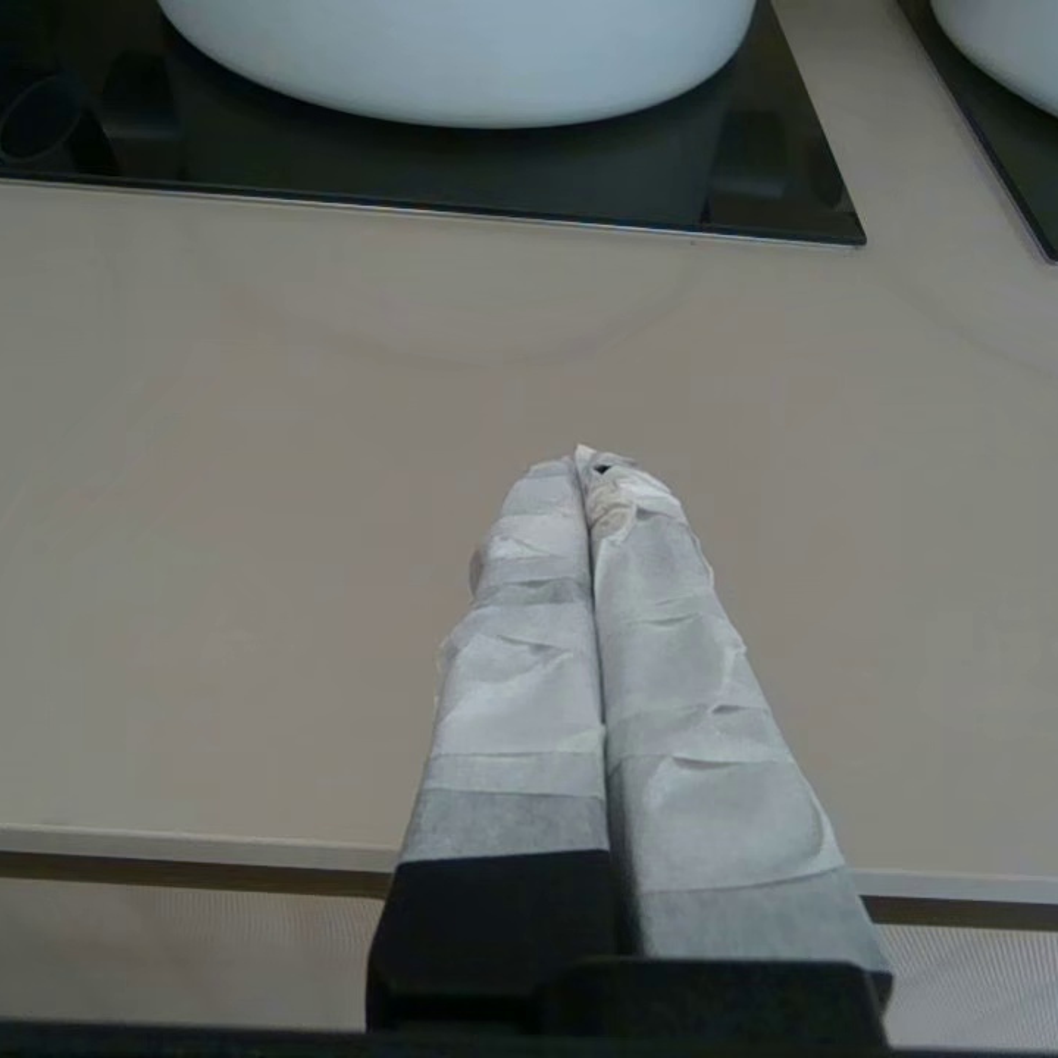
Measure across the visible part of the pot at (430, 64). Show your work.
Physical size ~ 23.8 cm
Endpoints: (222, 64), (723, 64)
Size in the image = 723 - 222 = 501 px
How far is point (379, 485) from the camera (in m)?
0.301
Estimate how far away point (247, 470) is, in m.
0.301
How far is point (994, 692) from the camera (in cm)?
26.9
